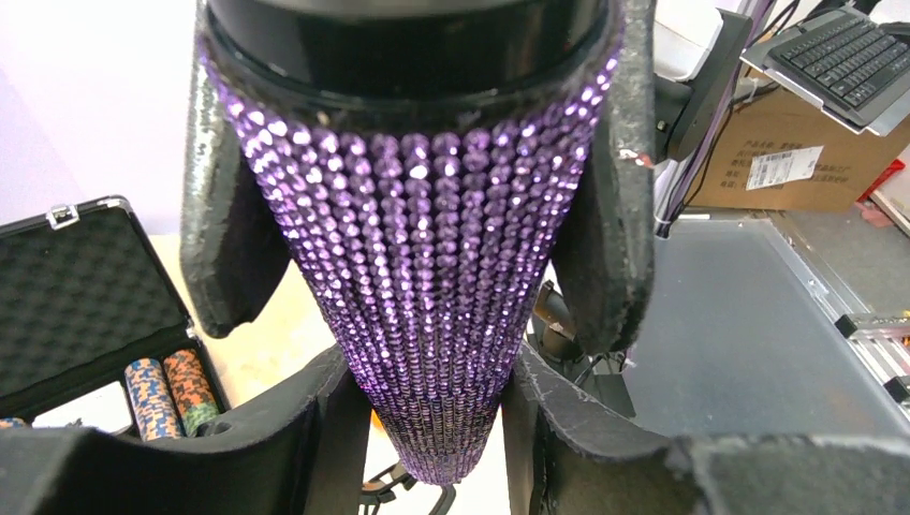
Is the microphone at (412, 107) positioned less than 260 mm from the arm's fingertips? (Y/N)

Y

